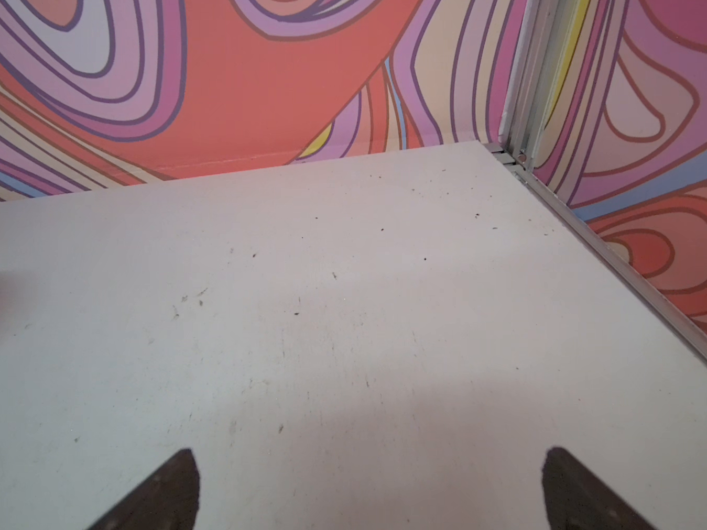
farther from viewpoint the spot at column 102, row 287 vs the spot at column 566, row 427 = the spot at column 102, row 287
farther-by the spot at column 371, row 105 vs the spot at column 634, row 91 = 13.4 cm
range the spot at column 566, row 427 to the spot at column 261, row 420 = 16.5 cm
